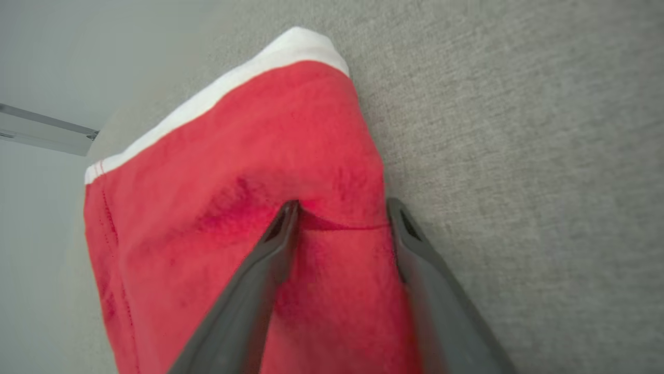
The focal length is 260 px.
(1) how far apart the red cloth located at (x=233, y=182) and the spot at pixel (x=55, y=61)
Give it in mm.
Solution: about 901 mm
(2) Need depth of the spot at pixel (x=401, y=77) from the camera. Give it in mm.
Solution: about 110 mm
(3) Which one's further back, the red cloth located at (x=233, y=182) or the spot at pixel (x=55, y=61)?
Solution: the spot at pixel (x=55, y=61)
(4) Distance from camera: which is greater, the spot at pixel (x=506, y=240) or the spot at pixel (x=100, y=214)?
Solution: the spot at pixel (x=100, y=214)
(5) Compute the depth of the spot at pixel (x=575, y=223) in camera coordinates. Give it in mm.
Solution: about 73 mm
(6) Compute the depth of the spot at pixel (x=378, y=326) in camera coordinates. Give it in mm.
Solution: about 81 mm
